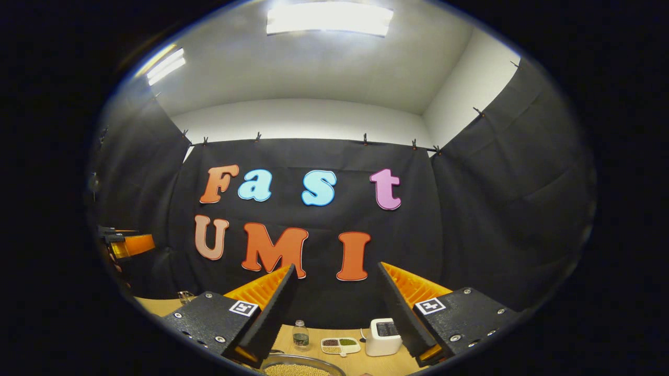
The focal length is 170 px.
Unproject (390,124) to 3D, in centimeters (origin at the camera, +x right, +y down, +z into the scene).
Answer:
(77.0, -107.7, 208.6)

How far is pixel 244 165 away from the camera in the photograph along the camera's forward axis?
874mm

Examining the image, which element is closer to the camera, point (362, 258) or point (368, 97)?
point (362, 258)

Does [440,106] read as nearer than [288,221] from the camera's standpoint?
No

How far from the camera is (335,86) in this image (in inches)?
75.45

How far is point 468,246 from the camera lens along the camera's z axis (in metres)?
0.56

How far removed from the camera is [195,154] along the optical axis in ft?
2.88

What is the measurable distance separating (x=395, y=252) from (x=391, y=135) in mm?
1813

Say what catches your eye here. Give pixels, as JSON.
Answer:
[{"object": "pot", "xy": [297, 366]}, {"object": "wooden counter", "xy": [355, 363]}]

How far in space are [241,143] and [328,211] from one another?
0.79 metres

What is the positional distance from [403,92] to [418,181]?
6.246 feet

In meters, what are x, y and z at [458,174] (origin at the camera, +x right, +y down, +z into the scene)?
(0.661, -0.110, 0.726)

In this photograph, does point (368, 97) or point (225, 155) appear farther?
point (368, 97)

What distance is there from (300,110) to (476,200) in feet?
7.69

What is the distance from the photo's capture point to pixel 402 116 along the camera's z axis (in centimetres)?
216.0

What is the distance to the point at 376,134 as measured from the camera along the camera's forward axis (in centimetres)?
200.9

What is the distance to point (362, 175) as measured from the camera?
85.7 centimetres

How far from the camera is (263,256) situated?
0.68 metres
